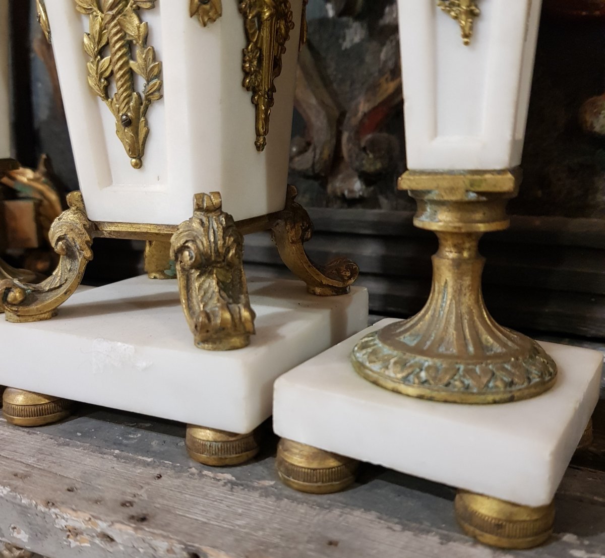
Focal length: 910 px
How much does the round gilt bronze bun foot at <503, 520> measure along its longest side, in inches? Just the number.
Answer: 1.0
What depth does the camera see the round gilt bronze bun foot at <503, 520> at, in inches? Just the number.
Answer: 9.3
